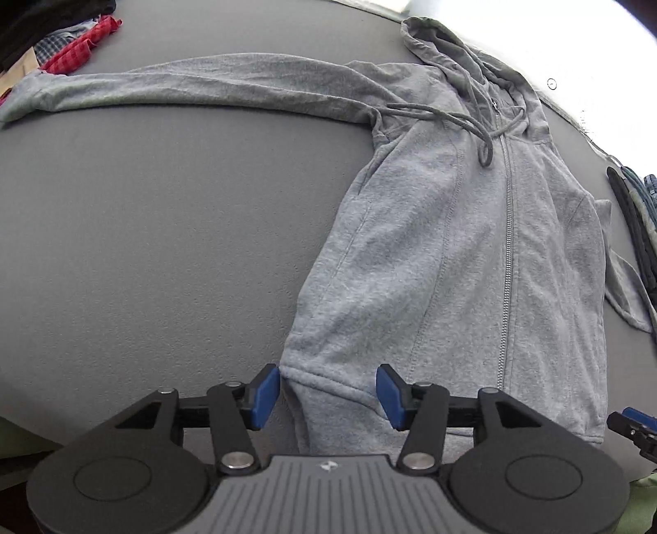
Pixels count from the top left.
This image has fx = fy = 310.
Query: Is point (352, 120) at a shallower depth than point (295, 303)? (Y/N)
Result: N.
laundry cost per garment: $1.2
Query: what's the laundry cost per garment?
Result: $1.2
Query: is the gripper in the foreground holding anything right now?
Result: nothing, its jaws are open
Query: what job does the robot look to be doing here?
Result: It looks like it's folding or laying out clothes on a table.
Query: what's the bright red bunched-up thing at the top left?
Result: It's a piece of red fabric, probably folded clothing.
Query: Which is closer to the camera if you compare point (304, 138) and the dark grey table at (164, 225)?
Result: The dark grey table at (164, 225).
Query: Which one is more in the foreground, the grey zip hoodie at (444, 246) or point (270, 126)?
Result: The grey zip hoodie at (444, 246).
